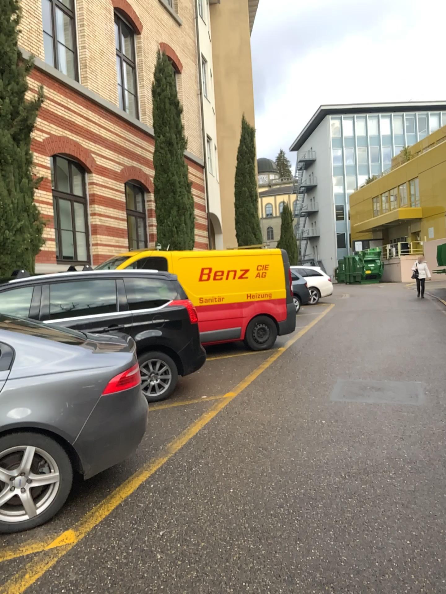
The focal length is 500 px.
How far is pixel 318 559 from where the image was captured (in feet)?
8.54

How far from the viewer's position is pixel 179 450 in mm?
4125

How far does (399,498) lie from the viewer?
322 centimetres

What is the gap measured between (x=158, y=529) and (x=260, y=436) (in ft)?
5.05

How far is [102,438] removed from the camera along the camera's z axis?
337cm

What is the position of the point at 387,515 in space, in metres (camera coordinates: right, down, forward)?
(1.01, 1.37, 3.02)

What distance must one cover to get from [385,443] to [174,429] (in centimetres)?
186

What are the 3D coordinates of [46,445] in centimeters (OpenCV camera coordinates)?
(-112, 99, 318)

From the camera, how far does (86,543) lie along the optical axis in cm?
285

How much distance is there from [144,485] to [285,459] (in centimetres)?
110

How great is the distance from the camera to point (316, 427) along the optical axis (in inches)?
174

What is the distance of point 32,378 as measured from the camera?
3.13 m

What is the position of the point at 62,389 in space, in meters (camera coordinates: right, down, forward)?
(-1.03, 0.64, 3.20)

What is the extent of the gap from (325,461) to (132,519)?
59.8 inches

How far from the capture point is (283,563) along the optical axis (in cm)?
258

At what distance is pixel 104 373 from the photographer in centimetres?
340
